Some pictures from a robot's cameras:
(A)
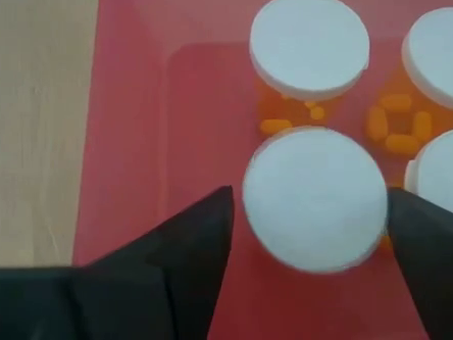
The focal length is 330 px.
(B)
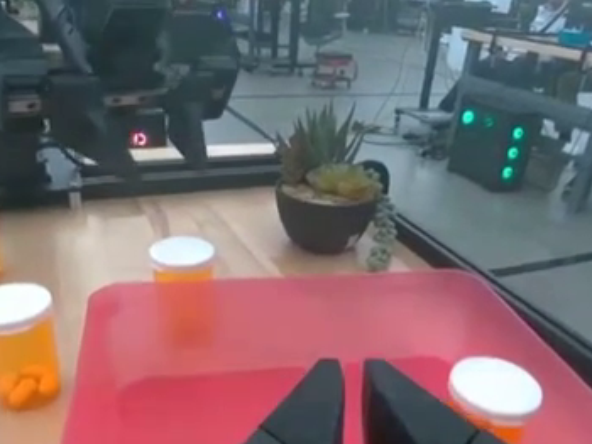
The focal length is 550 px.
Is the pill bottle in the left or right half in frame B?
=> Left.
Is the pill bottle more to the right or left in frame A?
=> Right.
